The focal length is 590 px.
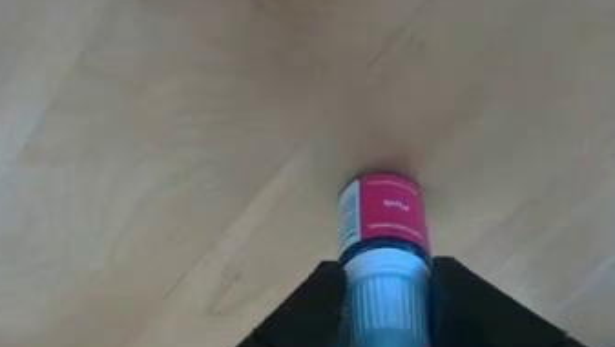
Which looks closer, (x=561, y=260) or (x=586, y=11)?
(x=586, y=11)

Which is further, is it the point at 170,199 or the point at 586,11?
the point at 170,199

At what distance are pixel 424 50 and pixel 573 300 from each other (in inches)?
3.17

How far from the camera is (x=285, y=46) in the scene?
4.73 inches

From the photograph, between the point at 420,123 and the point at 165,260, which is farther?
the point at 165,260

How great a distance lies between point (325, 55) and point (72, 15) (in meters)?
0.051

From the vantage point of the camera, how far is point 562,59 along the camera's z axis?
0.391ft

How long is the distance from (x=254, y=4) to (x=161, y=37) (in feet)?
0.067

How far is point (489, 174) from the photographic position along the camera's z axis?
0.133 meters

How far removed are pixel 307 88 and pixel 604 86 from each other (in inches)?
2.43

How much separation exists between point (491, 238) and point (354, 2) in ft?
0.218

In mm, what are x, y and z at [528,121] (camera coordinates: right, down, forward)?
(47, -11, 126)

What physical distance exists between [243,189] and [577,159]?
76mm

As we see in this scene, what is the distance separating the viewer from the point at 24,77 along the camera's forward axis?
126 millimetres

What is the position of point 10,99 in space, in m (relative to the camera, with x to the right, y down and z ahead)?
(-0.065, -0.016, 0.129)

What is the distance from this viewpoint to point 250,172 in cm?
13.6

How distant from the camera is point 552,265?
0.480ft

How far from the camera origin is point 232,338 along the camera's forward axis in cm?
16.4

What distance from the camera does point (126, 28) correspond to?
0.120 metres

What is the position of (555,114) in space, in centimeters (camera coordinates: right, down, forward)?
(5.3, -1.3, 12.5)

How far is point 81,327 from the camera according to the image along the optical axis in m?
0.164
